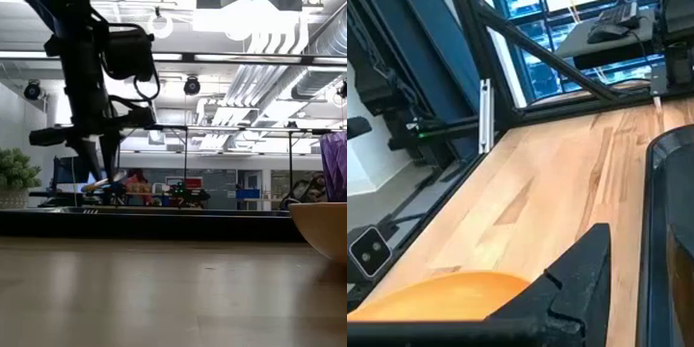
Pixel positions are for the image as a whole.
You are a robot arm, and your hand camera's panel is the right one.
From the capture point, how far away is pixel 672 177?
45.9 cm

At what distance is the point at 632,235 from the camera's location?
15.40 inches

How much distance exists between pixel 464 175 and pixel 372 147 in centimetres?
284.9

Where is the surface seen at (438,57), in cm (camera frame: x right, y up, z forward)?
(-58.9, 86.4, 310.7)

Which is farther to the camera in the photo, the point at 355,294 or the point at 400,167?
the point at 400,167

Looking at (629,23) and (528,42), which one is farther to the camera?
(629,23)

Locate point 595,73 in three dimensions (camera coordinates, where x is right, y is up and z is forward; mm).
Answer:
(228, 305, 1175)

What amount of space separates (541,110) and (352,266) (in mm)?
490

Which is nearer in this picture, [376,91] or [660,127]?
[660,127]

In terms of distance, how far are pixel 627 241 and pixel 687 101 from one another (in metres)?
0.41

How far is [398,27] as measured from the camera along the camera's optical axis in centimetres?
286.6

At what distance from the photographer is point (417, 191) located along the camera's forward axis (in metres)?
3.08

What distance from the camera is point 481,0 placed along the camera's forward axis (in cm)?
75.7

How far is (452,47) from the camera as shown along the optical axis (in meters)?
3.14

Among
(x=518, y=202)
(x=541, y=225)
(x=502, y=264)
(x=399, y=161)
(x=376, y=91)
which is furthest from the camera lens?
(x=399, y=161)

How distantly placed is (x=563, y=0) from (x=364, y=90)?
9.349ft

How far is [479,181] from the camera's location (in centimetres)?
64.2

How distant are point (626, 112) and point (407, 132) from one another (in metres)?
0.50

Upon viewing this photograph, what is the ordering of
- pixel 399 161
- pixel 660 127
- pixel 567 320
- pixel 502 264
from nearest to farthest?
pixel 567 320 < pixel 502 264 < pixel 660 127 < pixel 399 161

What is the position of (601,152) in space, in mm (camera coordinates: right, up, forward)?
(125, 32, 597)

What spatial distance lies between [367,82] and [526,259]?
1.960 feet

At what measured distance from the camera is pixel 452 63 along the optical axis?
123.48 inches

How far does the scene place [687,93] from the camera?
69.8 centimetres
